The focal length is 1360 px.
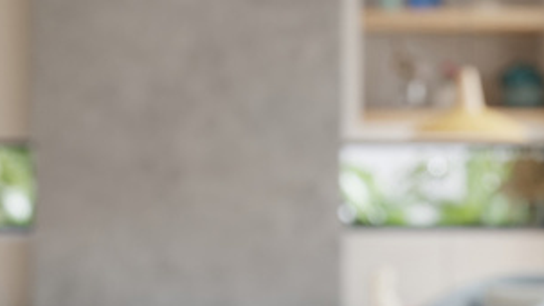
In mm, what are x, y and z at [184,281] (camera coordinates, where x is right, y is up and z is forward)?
(-476, -703, 7424)

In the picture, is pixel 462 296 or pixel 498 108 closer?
pixel 462 296

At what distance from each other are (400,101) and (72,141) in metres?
1.92

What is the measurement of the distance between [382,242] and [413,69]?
102cm

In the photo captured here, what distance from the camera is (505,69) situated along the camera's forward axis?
26.4ft

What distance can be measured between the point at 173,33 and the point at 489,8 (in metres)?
1.73

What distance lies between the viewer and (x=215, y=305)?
292 inches

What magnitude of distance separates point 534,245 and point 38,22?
3.00 m

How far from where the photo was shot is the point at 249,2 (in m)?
7.40

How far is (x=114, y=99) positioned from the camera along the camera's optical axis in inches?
290

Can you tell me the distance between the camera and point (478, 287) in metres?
6.62

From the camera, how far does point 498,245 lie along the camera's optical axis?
25.2 feet

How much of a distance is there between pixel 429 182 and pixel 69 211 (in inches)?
82.2

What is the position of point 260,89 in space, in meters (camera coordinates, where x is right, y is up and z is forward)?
(-0.06, 0.35, 7.41)

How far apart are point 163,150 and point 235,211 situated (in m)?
0.52

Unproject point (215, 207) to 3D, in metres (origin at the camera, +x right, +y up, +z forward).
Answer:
(-0.31, -0.30, 7.44)

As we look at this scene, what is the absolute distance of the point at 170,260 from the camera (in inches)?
292

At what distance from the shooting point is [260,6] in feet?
24.3

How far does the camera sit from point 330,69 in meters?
7.40
